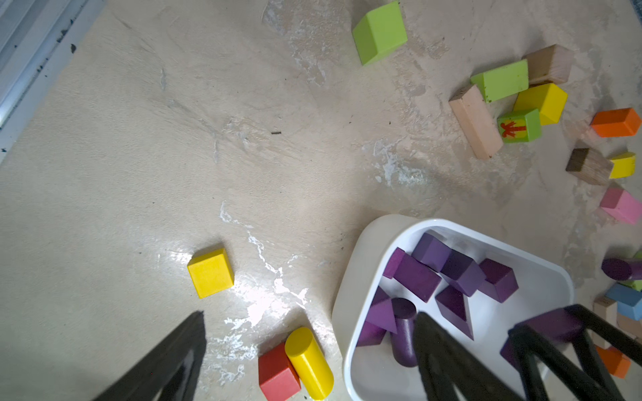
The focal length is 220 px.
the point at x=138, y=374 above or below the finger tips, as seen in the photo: below
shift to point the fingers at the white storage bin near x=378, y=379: 6.4 centimeters right, 15.2 centimeters down
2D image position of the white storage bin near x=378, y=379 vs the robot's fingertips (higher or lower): lower
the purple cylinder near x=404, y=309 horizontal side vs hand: right
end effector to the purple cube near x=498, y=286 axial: 11.5 centimeters
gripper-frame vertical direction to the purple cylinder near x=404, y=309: down
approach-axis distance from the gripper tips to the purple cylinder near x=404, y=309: 9.7 centimeters
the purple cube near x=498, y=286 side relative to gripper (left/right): right
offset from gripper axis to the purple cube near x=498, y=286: 20.8 centimeters right, 10.8 centimeters down
